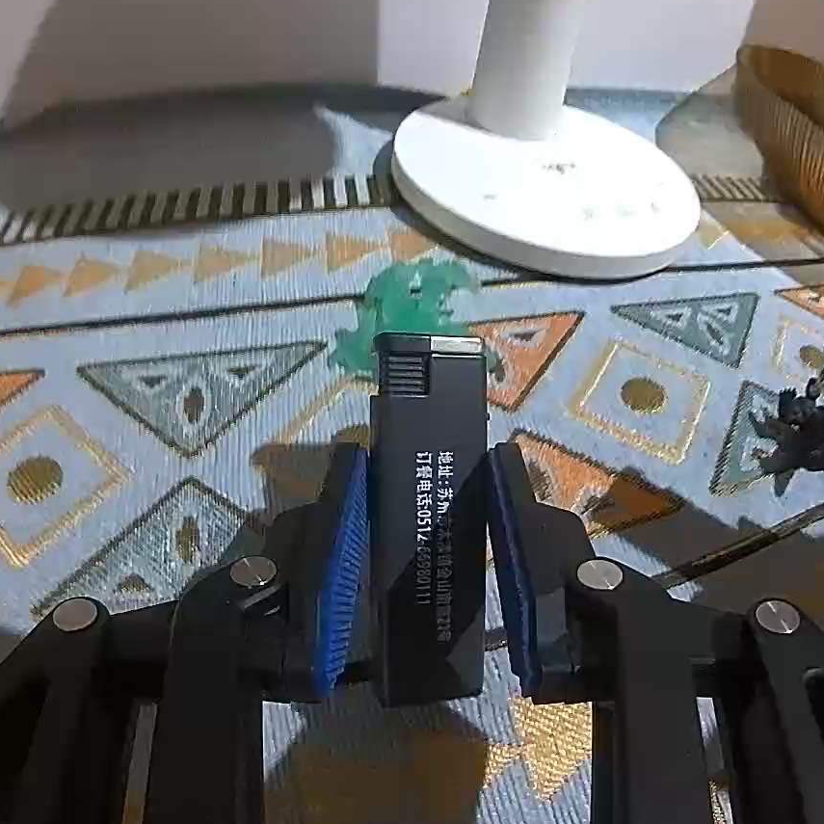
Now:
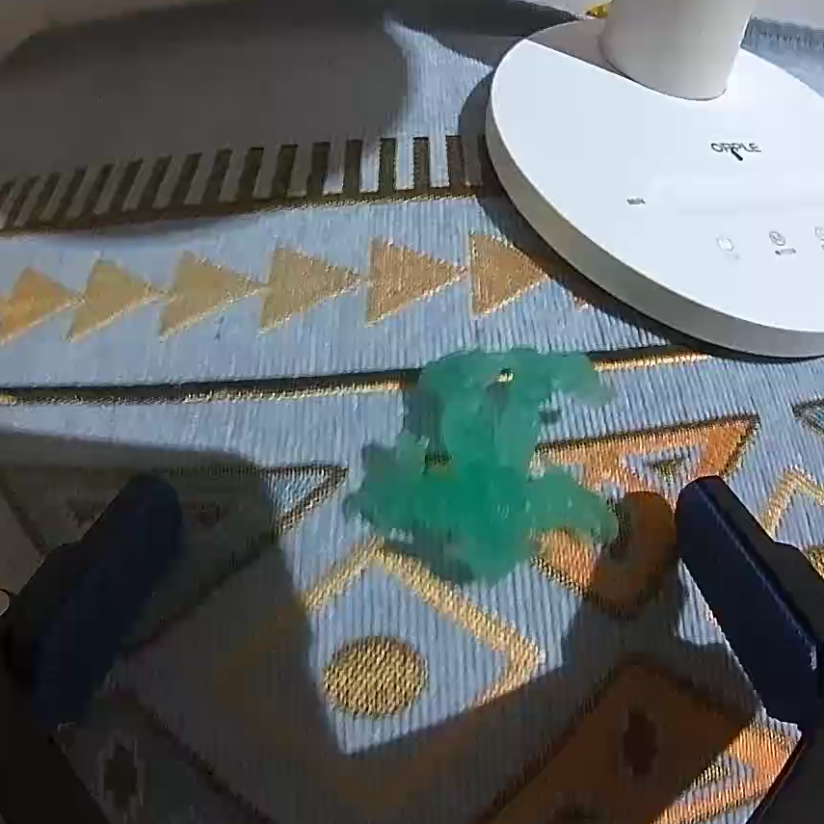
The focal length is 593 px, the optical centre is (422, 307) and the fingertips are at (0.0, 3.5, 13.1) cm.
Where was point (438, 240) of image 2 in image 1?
[367, 230]
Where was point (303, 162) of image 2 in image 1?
[273, 192]
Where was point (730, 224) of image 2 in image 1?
[555, 205]
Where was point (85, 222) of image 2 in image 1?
[122, 228]
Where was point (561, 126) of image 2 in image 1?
[440, 160]
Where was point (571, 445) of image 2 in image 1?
[462, 326]
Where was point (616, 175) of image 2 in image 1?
[476, 184]
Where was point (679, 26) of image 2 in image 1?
[517, 92]
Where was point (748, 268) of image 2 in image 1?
[565, 227]
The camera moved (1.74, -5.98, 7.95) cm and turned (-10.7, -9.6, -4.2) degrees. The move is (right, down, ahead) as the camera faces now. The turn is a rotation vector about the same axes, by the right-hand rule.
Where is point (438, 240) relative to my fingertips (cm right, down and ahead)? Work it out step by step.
In image 1: (367, 230)
Lens distortion: small
With the camera's turn undone = (367, 230) rotated by (10.7, 9.6, 4.2) degrees = (477, 113)
Shift in y = 113 - 240 = -127 px
Pixels from centre = 113 - 307 = -194 px
Depth = (focal length * move down - pixels from centre * move ahead) / shift = (593 * (-5.98) - (-194) * 7.95) / (-127) = (-3546.14 - (-1542.3)) / (-127) = -2003.84 / (-127) = 15.8 cm
Right of the camera = (x - centre x) * depth / focal length = (438 - 422) * 15.8 / 593 = 0.4 cm
Down from the camera = (y - centre y) * depth / focal length = (240 - 307) * 15.8 / 593 = -1.8 cm
From the fingertips = (right, down, depth) - fingertips = (0.4, -1.8, 15.8) - (0.0, 3.5, 13.1) = (0.4, -5.3, 2.7) cm
Would closing now pinch that exact spot? no
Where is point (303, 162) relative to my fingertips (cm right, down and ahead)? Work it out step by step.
In image 1: (273, 192)
Lens distortion: small
With the camera's turn undone = (273, 192) rotated by (10.7, 9.6, 4.2) degrees = (383, 69)
Shift in y = 69 - 162 = -93 px
Pixels from centre = 69 - 307 = -238 px
Depth = (focal length * move down - pixels from centre * move ahead) / shift = (593 * (-5.98) - (-238) * 7.95) / (-93) = (-3546.14 - (-1892.1)) / (-93) = -1654.04 / (-93) = 17.8 cm
Right of the camera ~ -3.7 cm
Down from the camera ~ -4.5 cm
From the fingertips = (right, down, depth) - fingertips = (-3.7, -4.5, 17.8) - (0.0, 3.5, 13.1) = (-3.7, -8.0, 4.7) cm
Would closing now pinch that exact spot? no
